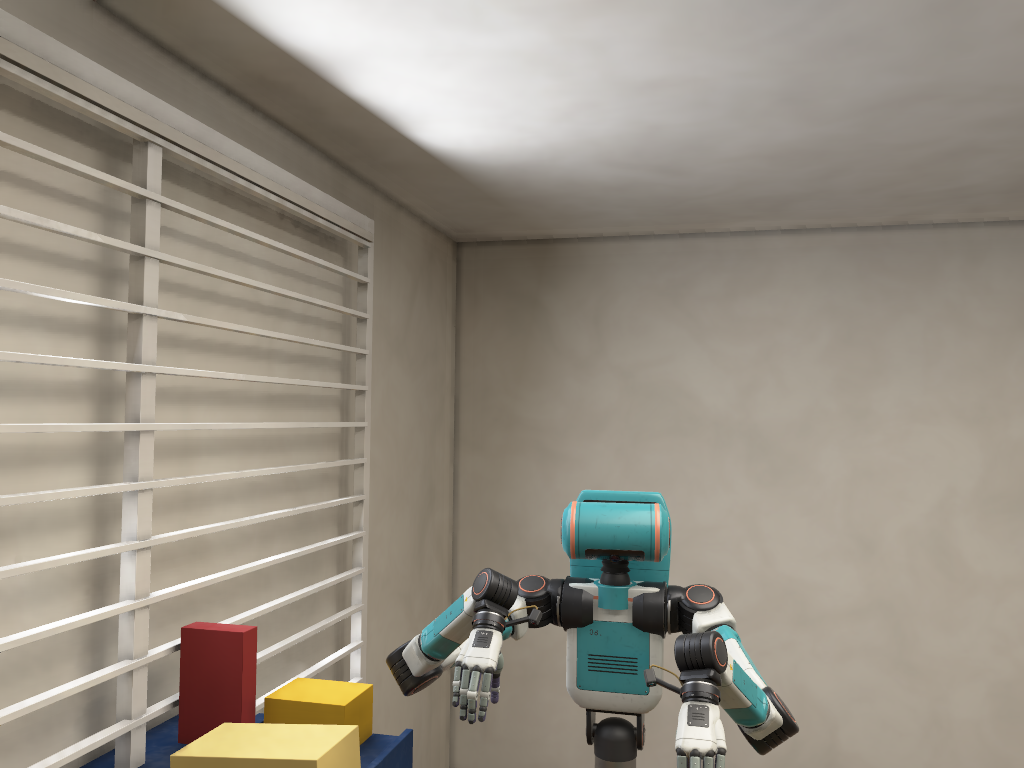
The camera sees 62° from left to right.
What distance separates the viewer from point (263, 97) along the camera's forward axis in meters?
2.45

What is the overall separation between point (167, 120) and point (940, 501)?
3490 mm

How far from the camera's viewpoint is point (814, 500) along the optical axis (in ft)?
13.04

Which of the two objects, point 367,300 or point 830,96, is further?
point 367,300

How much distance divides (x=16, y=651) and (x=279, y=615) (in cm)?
104.5

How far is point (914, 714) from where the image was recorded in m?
3.83

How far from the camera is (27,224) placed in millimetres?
1571

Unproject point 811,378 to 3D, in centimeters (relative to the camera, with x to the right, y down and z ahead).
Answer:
(139.6, -2.6, 399.8)

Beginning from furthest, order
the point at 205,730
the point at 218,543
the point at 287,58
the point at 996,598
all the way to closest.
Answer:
the point at 996,598
the point at 218,543
the point at 287,58
the point at 205,730

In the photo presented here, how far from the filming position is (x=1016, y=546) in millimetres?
3764

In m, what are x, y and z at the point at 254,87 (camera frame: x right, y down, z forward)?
(-0.713, -0.821, 2.374)

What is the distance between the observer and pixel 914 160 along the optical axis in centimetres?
296.5

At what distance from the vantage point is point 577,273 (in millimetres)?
4285

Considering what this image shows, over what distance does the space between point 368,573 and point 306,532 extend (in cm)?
56.9

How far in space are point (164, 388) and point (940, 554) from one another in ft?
10.98

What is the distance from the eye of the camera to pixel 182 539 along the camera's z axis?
2200 mm

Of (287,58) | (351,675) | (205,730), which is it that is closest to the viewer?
(205,730)

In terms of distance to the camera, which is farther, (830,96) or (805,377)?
(805,377)

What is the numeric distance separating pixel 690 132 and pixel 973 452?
216.5 cm

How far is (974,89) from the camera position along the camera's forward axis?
232.8 cm

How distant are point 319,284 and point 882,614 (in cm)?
287.6

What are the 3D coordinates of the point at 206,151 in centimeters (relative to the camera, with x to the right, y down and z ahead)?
(-73.4, -55.9, 206.0)

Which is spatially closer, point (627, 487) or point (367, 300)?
point (367, 300)
